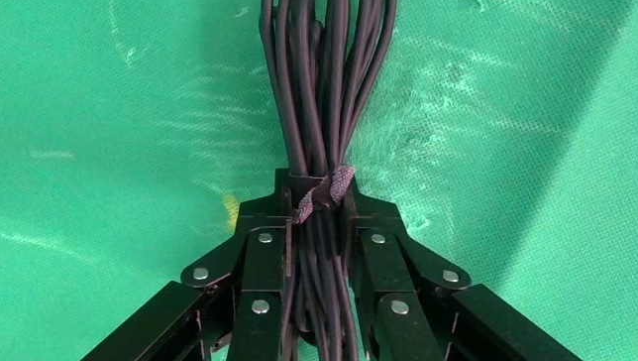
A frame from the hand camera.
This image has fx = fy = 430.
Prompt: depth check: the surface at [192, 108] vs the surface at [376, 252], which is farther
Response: the surface at [192, 108]

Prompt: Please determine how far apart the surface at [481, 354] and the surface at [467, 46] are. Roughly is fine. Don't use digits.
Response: eleven centimetres

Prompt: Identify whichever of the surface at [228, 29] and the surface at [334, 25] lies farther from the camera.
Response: the surface at [228, 29]

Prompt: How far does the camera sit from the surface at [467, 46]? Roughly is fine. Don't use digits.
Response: sixteen centimetres

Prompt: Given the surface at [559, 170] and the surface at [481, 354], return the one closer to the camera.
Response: the surface at [481, 354]

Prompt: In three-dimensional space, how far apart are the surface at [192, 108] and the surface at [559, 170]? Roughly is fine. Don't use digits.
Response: fifteen centimetres

